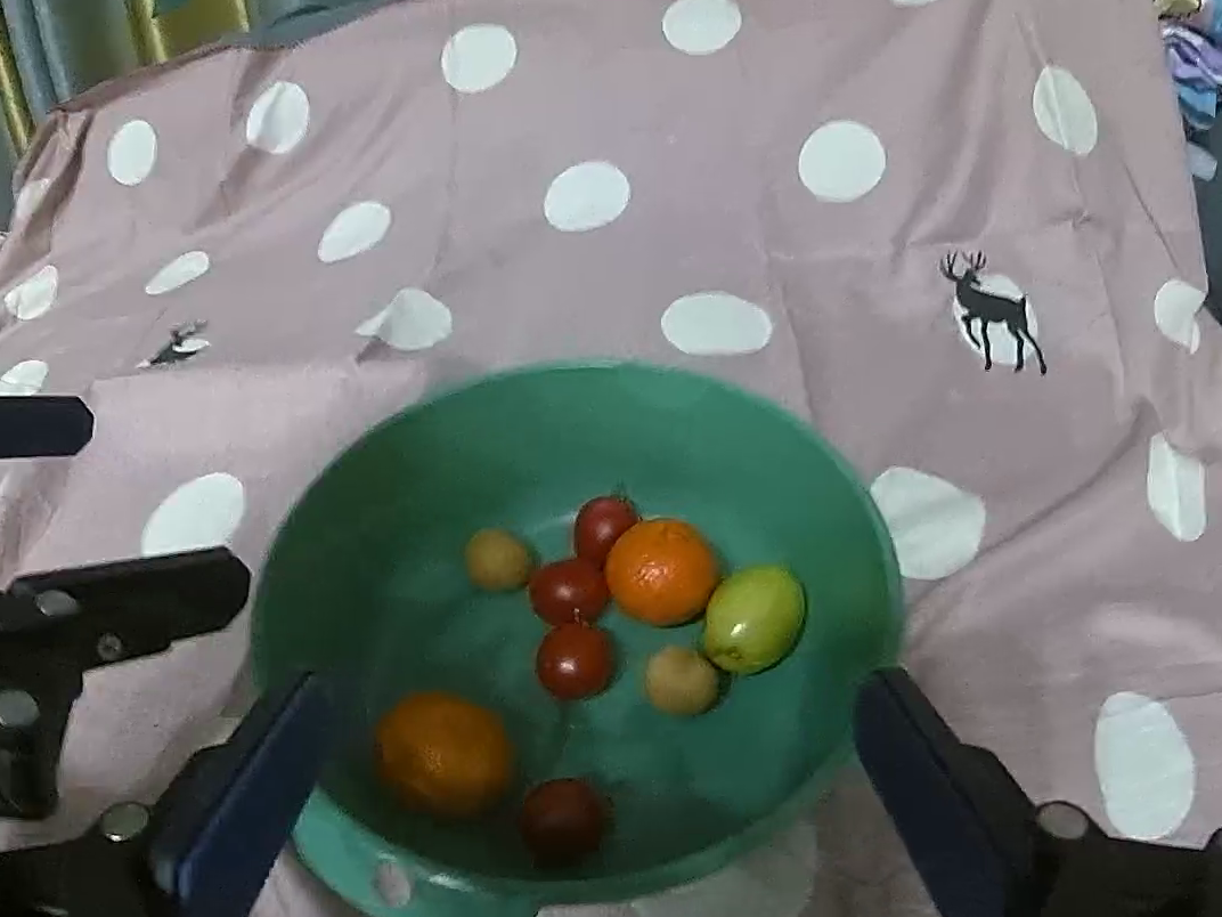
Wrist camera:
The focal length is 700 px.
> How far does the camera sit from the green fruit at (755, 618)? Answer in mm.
242 mm.
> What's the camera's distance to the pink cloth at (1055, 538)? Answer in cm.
Depth: 28.8 cm.
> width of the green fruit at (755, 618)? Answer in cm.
My estimate is 3.6 cm.
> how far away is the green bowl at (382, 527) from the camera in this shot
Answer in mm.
Around 272 mm.
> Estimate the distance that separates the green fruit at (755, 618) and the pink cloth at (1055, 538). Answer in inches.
I'd say 6.8 in.
